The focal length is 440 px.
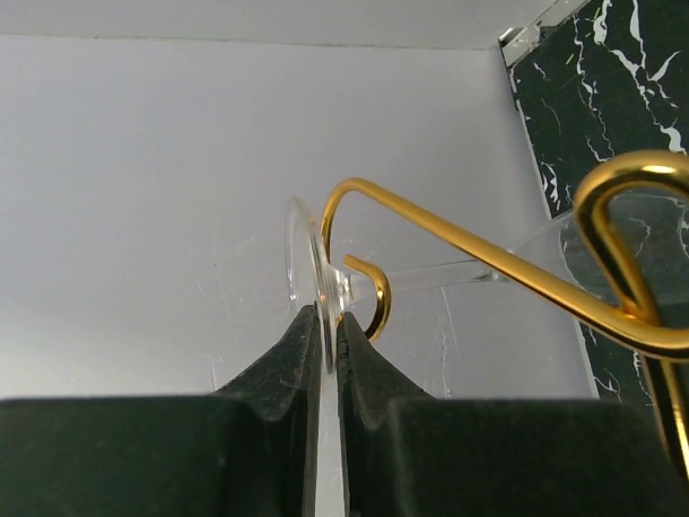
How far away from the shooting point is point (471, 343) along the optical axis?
405 mm

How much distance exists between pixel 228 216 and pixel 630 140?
1.035ft

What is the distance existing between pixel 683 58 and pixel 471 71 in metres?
0.196

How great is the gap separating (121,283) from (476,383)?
0.307 m

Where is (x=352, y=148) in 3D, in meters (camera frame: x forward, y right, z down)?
(0.398, 0.007, -0.098)

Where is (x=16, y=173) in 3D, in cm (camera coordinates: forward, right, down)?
(30.3, -23.0, -6.0)

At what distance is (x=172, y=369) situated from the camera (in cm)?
31.6

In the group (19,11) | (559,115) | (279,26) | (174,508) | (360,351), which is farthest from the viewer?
(559,115)

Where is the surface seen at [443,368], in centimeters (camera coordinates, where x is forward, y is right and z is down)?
(39.2, 8.7, 9.7)

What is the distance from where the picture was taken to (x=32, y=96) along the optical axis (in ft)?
1.032

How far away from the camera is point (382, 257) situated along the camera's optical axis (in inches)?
15.31

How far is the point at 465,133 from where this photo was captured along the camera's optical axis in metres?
0.444

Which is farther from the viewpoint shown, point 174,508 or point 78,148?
point 78,148

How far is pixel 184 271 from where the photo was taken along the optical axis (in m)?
0.330

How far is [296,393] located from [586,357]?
401 mm

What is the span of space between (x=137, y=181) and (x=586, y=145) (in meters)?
0.365

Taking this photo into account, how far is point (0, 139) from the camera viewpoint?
11.93 inches

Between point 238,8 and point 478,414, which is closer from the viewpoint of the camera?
point 478,414

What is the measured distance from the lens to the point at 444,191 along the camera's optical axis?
0.423 m

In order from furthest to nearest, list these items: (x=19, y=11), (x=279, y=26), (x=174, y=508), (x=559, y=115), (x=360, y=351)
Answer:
(x=559, y=115), (x=279, y=26), (x=19, y=11), (x=360, y=351), (x=174, y=508)

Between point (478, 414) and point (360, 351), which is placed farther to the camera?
point (360, 351)

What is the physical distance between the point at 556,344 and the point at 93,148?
44.0 centimetres

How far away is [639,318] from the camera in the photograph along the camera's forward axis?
67 mm
